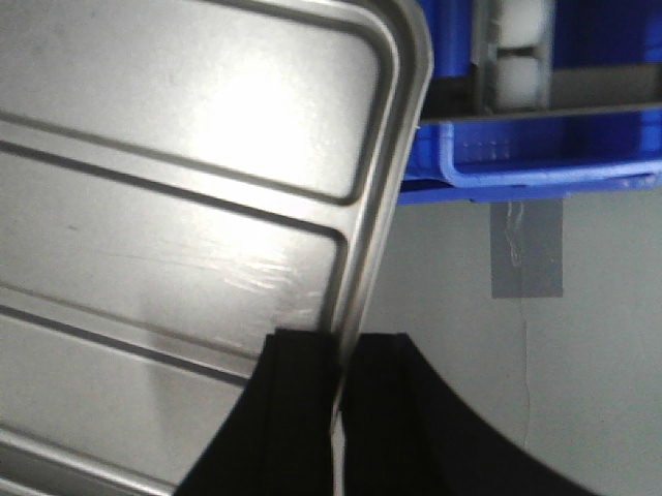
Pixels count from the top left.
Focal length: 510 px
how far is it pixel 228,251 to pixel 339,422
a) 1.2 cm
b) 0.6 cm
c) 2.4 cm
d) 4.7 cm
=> d) 4.7 cm
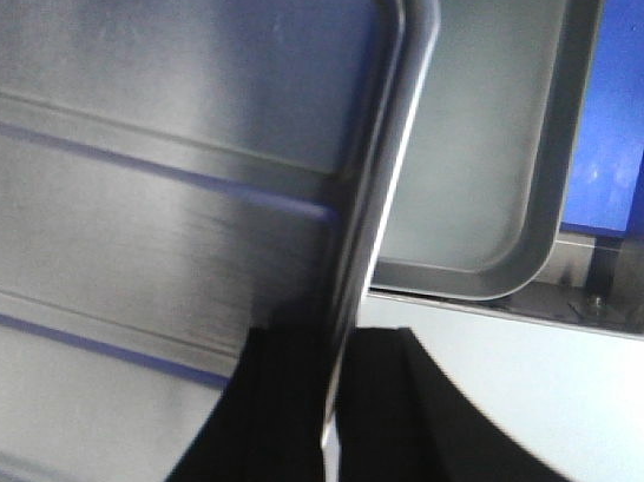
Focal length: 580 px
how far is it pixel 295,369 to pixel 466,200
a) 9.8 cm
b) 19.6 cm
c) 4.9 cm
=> b) 19.6 cm
